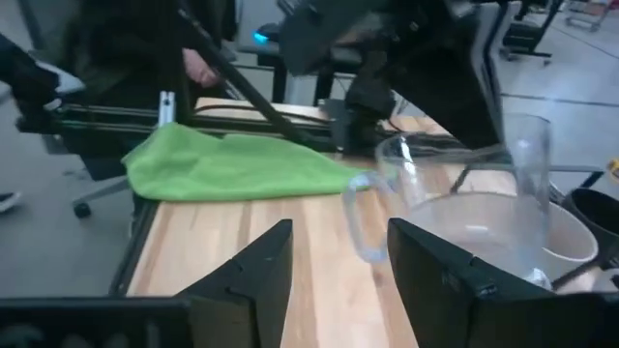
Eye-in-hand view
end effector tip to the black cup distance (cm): 43.1
